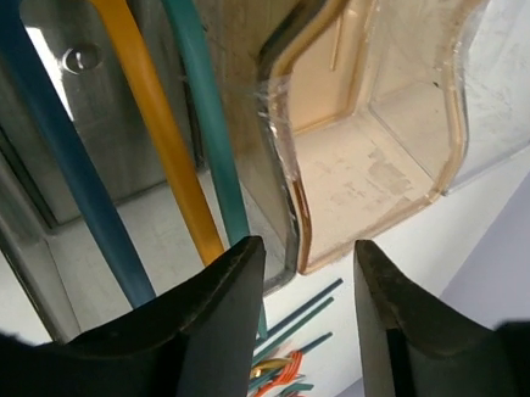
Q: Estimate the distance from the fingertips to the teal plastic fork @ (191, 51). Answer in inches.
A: 2.6 inches
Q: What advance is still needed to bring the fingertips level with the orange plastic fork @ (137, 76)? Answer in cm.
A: 1.8 centimetres
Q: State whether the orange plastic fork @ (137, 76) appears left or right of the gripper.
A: left
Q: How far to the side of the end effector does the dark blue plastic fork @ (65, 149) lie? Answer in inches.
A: left 2.3 inches
